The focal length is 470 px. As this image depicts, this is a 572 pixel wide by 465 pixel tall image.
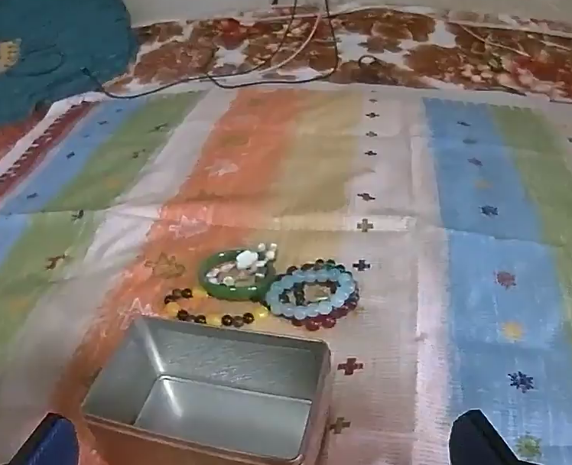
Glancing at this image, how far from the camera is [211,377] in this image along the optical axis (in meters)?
0.337

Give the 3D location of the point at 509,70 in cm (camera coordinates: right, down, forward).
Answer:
(45.2, -34.1, 84.4)

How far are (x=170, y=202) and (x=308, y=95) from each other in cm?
34.9

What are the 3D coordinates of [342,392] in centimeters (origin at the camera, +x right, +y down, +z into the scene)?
(4.3, 11.8, 33.3)

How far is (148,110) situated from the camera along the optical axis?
80.6 cm

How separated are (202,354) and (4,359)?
0.668ft

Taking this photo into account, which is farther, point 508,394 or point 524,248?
point 524,248

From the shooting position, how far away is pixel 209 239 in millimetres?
494

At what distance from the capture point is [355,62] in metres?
0.897

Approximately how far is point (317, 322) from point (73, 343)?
0.217 meters

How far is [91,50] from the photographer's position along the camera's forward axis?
3.234 ft

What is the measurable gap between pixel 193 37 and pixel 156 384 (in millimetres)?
944

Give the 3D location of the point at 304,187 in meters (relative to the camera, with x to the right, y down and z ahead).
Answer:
(0.022, -0.053, 0.560)

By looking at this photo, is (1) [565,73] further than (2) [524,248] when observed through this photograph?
Yes

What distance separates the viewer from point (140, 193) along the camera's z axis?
0.580 metres

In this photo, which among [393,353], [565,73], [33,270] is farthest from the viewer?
[565,73]

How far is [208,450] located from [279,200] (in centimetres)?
34.6

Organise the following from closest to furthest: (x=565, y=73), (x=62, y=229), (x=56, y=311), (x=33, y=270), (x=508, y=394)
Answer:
1. (x=508, y=394)
2. (x=56, y=311)
3. (x=33, y=270)
4. (x=62, y=229)
5. (x=565, y=73)

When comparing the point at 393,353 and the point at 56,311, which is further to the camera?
the point at 56,311

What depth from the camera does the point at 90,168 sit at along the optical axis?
0.650 meters

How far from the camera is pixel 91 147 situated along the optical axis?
2.325 ft

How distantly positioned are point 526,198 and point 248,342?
1.317ft

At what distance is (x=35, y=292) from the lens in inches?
17.30
